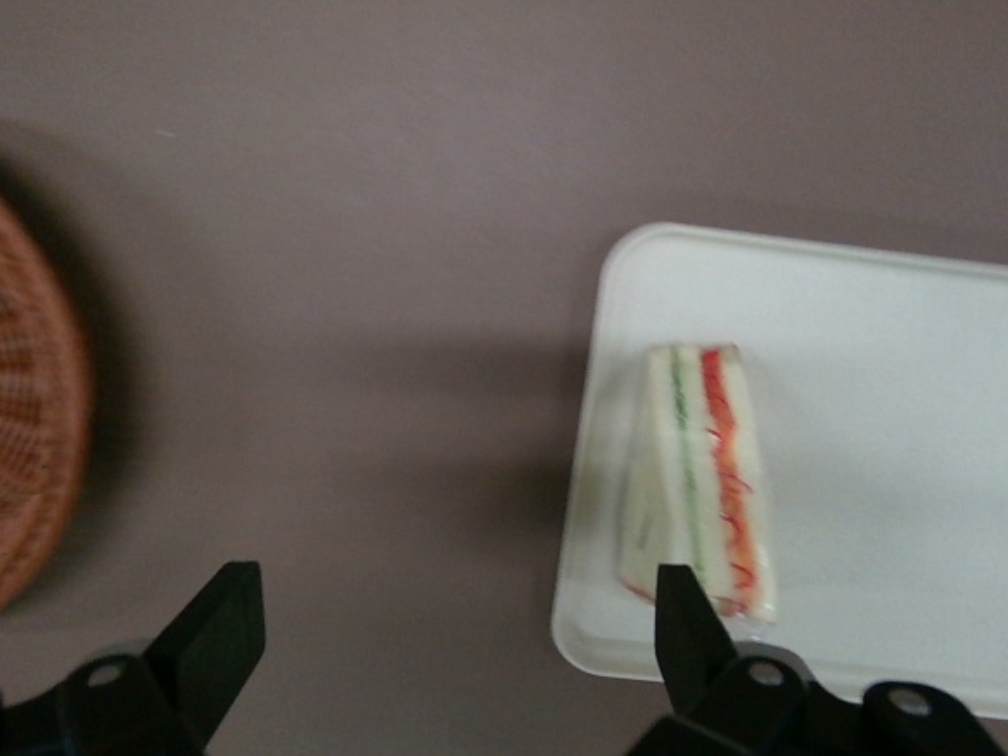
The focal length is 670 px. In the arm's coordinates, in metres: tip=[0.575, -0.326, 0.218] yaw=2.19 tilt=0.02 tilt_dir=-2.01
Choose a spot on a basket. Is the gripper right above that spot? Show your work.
Basket: pixel (11, 402)
Spot straight below the gripper: (494, 391)
Offset right in the picture: about -0.266 m
Offset up in the picture: about -0.001 m
Picture right, in the arm's axes = (cos(yaw), sin(yaw)) = (cos(2.19), sin(2.19)) = (-0.580, 0.814)
Picture up, in the arm's axes = (-sin(yaw), cos(yaw)) = (-0.814, -0.580)
Move = offset right * picture right + offset up * picture up = -0.266 * (-0.580, 0.814) + (-0.001) * (-0.814, -0.580) = (0.155, -0.216) m
New position = tip + move = (0.575, -0.326) + (0.155, -0.216) = (0.730, -0.542) m
Length of the move = sqrt(0.155^2 + (-0.216)^2) = 0.266 m
Lined up (within 0.02 m)? 0.266 >= 0.02, so no
